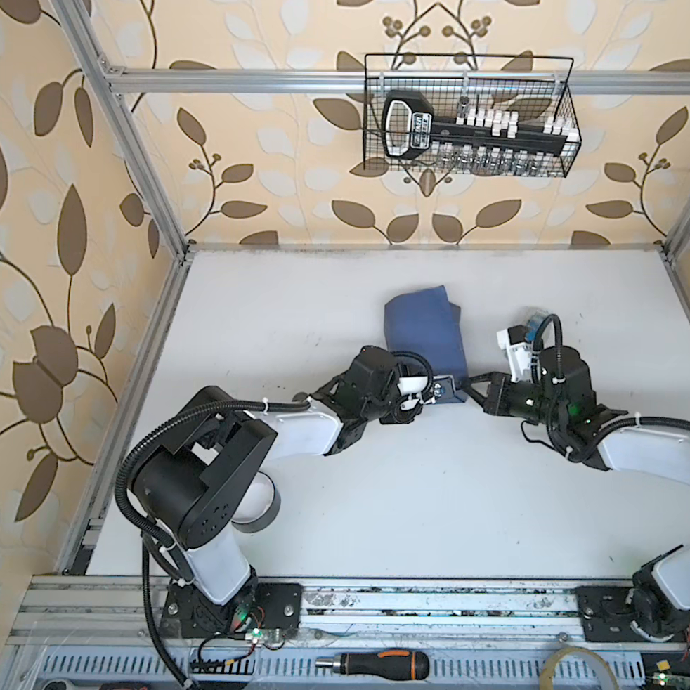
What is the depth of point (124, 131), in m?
0.999
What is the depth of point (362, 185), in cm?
112.3
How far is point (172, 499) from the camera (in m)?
0.473
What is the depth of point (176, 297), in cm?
115.5
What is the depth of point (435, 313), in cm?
101.9
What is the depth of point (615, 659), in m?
0.721
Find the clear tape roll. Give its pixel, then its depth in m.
(549, 666), 0.712 m
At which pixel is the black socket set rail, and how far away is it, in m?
(410, 124), 0.850 m
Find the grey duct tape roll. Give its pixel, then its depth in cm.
(261, 508), 81.0 cm
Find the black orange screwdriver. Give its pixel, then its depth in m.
(398, 665), 0.690 m
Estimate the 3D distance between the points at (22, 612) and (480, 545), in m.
0.694
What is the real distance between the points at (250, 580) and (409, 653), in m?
0.239
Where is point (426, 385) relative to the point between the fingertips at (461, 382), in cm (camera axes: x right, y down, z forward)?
-6.5, -1.1, -9.5
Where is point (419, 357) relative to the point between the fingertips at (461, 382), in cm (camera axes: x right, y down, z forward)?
-7.5, -5.1, -7.9
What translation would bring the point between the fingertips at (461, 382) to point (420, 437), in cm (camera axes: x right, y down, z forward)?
-6.8, 10.5, 4.0
